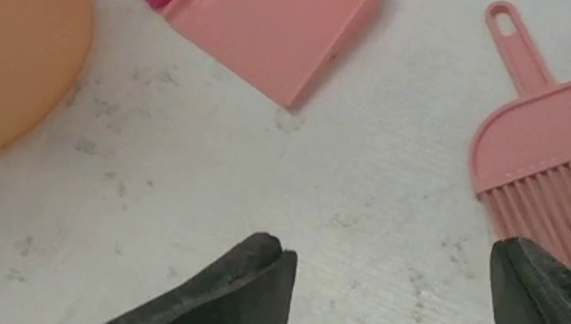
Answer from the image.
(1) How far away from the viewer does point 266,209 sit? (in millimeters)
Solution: The camera is 439 mm from point 266,209.
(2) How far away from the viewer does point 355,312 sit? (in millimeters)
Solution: The camera is 386 mm from point 355,312.
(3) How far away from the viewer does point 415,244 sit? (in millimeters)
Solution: The camera is 392 mm from point 415,244.
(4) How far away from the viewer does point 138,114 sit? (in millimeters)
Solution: The camera is 511 mm from point 138,114.
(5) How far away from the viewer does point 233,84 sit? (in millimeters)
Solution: The camera is 494 mm from point 233,84.
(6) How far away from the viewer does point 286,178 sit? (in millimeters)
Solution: The camera is 444 mm from point 286,178.
